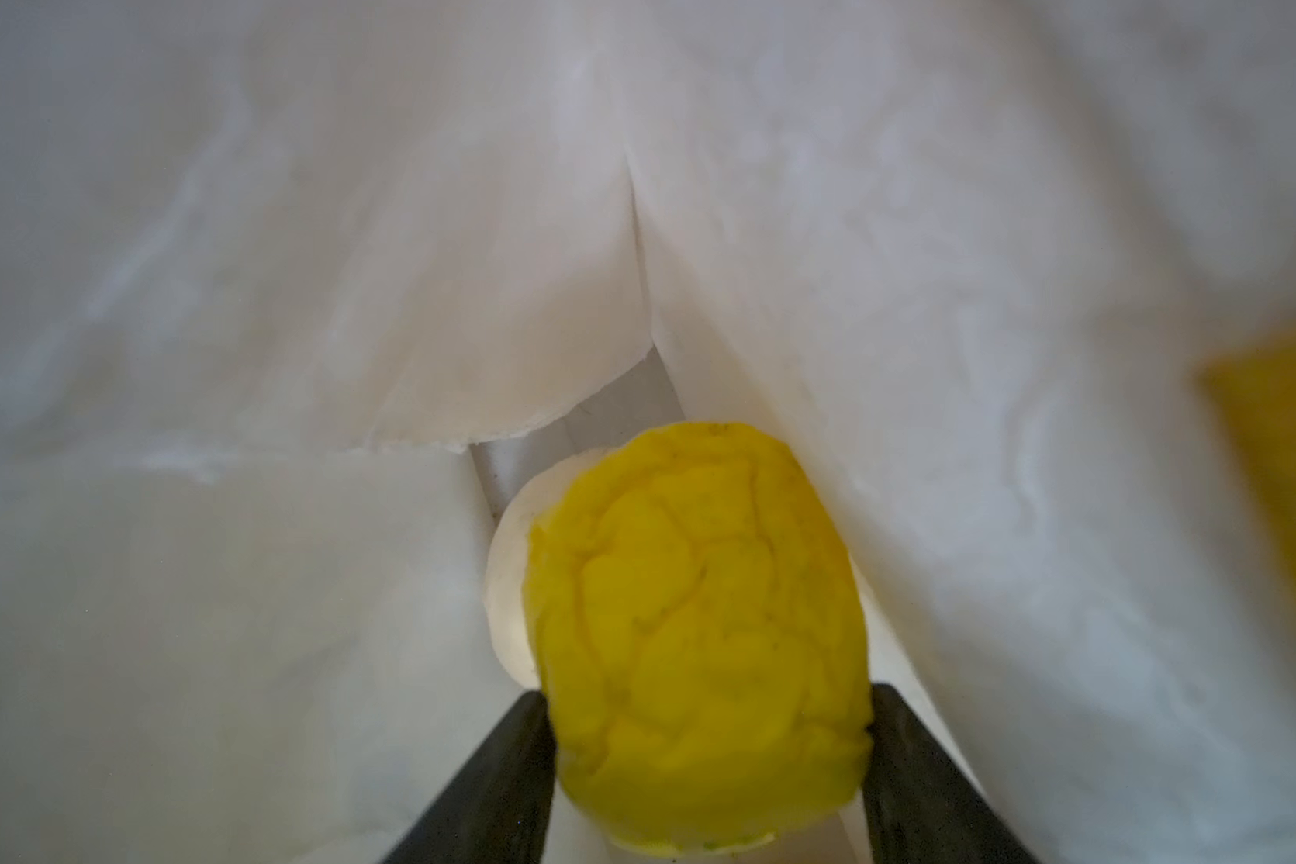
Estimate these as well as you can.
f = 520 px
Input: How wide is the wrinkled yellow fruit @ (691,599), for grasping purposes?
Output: 0.050 metres
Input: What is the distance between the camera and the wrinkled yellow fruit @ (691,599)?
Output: 0.076 metres
